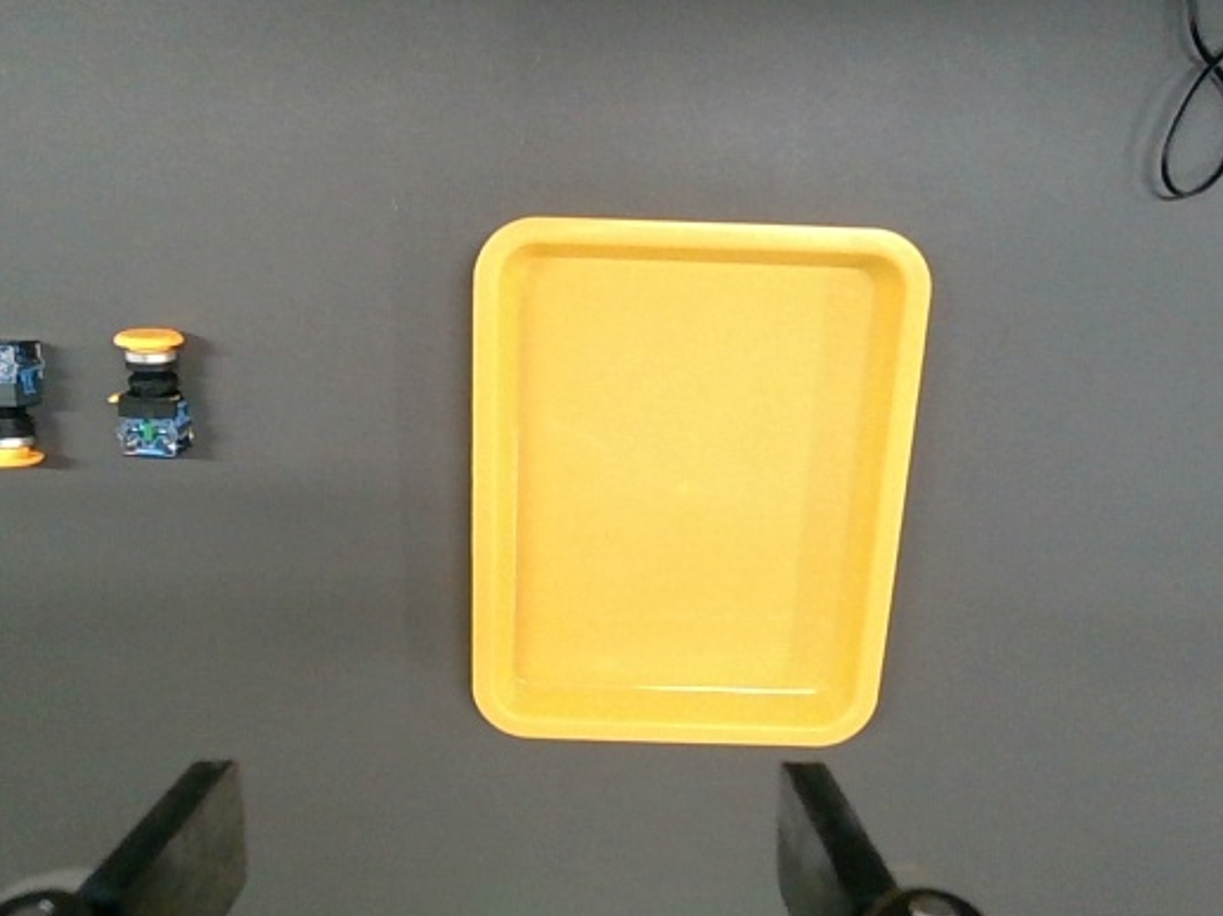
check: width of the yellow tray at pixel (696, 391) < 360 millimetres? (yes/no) yes
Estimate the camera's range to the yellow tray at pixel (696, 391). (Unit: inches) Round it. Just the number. 22
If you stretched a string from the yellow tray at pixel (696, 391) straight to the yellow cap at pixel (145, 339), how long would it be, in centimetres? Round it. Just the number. 34
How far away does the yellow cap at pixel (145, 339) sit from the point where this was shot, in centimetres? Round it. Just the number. 55
